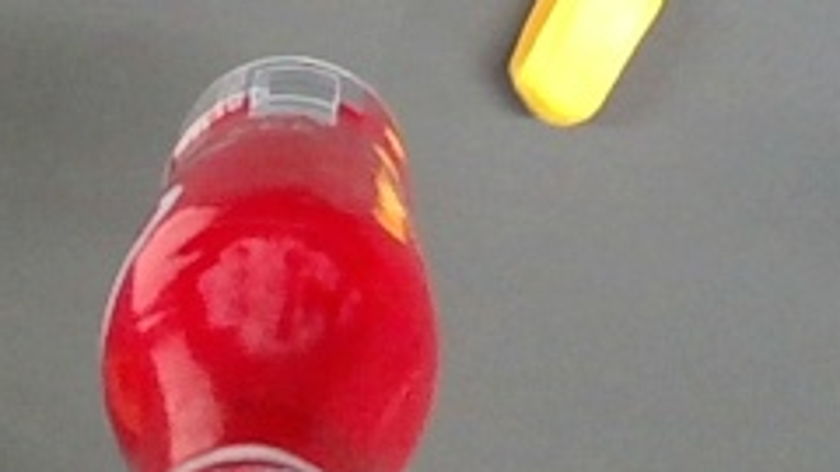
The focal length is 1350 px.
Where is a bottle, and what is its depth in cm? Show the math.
Pixel: (271, 323)
Edges: (110, 417), (425, 417)
Size in pixels = 425 − 110 = 315 px
True size ≈ 4.4 cm
Distance from the camera = focal length × true size / size in pixels = 1350 × 4.4 / 315 = 18.9 cm
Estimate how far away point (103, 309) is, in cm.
63.1
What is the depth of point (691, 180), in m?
0.60
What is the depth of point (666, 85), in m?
0.58
